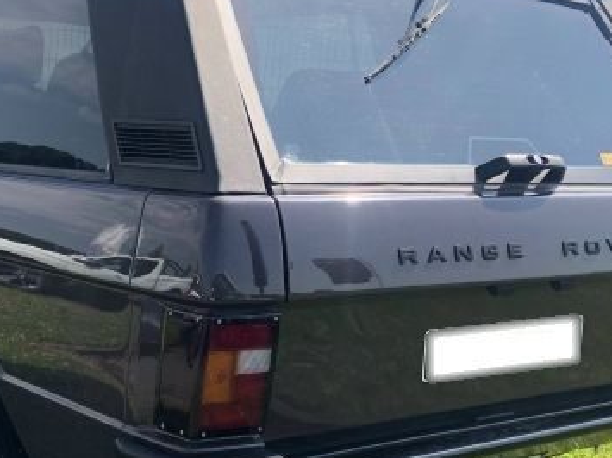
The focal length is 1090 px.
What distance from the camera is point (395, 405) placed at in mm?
2565

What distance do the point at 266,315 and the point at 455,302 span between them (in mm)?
560

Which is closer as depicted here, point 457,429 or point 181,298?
point 181,298

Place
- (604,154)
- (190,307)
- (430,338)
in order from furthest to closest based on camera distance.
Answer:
(604,154), (430,338), (190,307)

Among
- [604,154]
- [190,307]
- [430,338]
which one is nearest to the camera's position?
[190,307]

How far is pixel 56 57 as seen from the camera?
2.78 m

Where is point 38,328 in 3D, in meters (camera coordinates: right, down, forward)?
(-0.64, 0.24, 2.55)

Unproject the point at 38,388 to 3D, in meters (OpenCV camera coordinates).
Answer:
(-0.64, 0.38, 2.56)

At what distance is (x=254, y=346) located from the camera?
7.30 feet

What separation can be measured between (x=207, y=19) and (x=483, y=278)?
2.84 ft

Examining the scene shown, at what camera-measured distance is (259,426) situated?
2.29 meters

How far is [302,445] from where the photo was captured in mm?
2424

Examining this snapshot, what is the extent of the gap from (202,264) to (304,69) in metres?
0.76

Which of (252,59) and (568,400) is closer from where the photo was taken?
(252,59)

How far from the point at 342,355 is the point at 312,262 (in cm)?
26

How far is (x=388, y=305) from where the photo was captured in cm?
246

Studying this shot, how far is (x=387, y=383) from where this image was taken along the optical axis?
2.53 m

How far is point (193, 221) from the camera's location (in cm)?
220

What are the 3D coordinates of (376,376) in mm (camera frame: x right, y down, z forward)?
(157, 334, 2505)

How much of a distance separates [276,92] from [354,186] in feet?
0.99

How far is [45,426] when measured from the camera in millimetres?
2537

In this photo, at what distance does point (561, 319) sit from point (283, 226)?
927 millimetres
